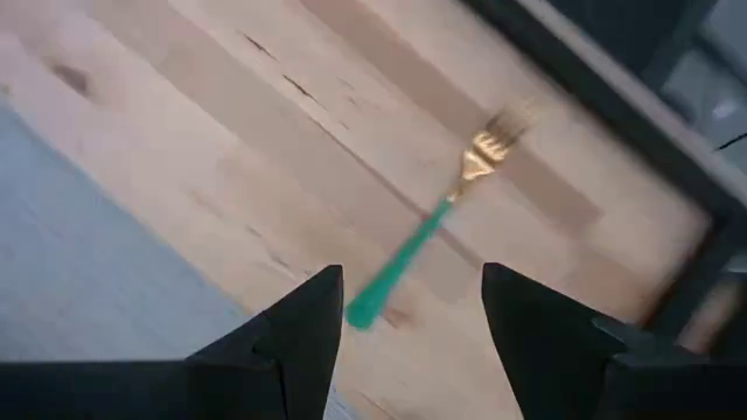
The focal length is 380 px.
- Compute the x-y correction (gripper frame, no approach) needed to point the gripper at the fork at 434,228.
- 3.1 centimeters right, 4.9 centimeters down
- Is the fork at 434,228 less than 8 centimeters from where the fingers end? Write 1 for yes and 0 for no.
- 0
